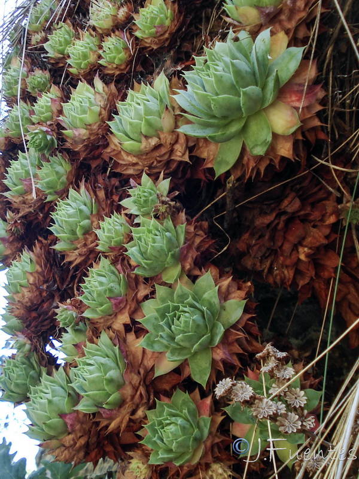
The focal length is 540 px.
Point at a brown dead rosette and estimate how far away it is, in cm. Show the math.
Position in the image: (287, 233)
Opposite edges: (265, 281), (312, 175)
Size in the image = √((312 − 265)² + (281 − 175)²) = 116 px
True size ≈ 6.7 cm
Depth = focal length × true size / size in the image = 540 × 6.7 / 116 = 31.2 cm
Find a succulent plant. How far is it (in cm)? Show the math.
Position in the image: (239, 96)
Opposite edges: (216, 172), (268, 29)
Size in the image = √((268 − 216)² + (172 − 29)²) = 152 px
True size ≈ 8.3 cm
Depth = focal length × true size / size in the image = 540 × 8.3 / 152 = 29.5 cm
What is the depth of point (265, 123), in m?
0.290
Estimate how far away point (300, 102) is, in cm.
28.3
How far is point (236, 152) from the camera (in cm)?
30.2
